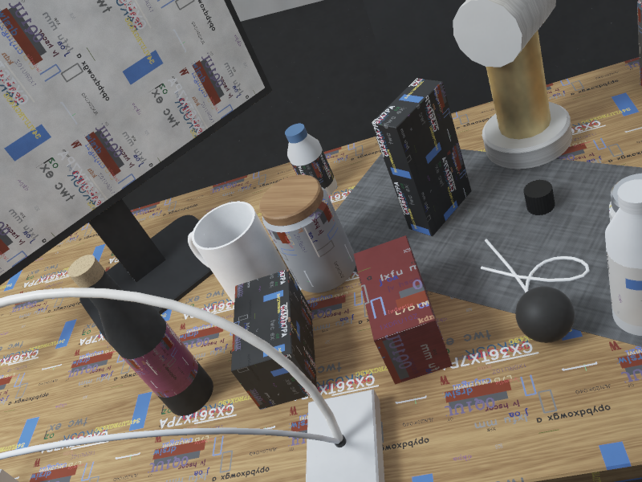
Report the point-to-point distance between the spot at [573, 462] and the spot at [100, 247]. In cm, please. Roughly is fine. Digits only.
82
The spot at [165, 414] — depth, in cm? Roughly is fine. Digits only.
77
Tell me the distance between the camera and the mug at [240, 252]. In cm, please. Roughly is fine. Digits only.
80
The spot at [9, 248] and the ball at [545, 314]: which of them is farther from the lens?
spot at [9, 248]
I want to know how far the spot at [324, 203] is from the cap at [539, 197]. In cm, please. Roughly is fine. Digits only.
26
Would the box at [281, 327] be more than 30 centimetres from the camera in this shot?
Yes
